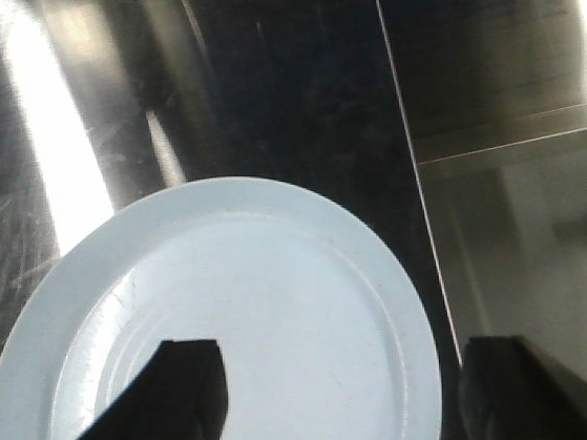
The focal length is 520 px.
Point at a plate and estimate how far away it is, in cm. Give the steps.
Location: (255, 265)
Endpoints: (8, 340), (433, 340)
Apparent size = 433 − 8 = 425 px
Physical size ≈ 18.5 cm
Depth = focal length × physical size / apparent size = 520 × 18.5 / 425 = 22.6 cm
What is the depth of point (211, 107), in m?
0.29
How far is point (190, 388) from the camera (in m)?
0.10
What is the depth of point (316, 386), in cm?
22.3
